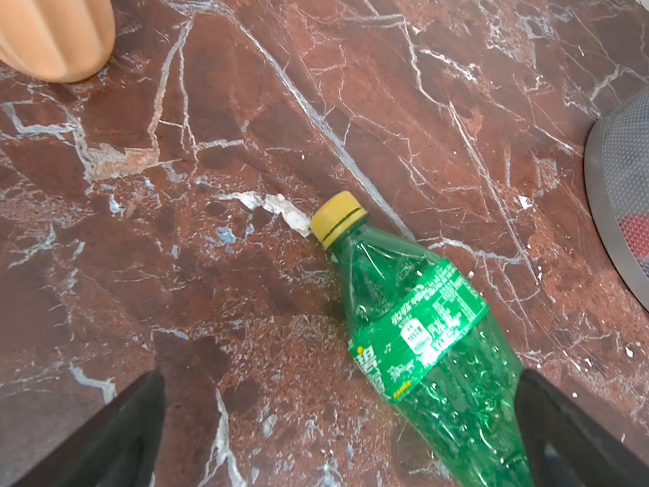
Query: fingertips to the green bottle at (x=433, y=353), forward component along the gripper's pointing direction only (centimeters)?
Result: I'd say 6 centimeters.
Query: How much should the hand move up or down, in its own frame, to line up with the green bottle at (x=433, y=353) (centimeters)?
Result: Shift 5 centimeters down.
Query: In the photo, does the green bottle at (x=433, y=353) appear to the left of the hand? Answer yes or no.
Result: no
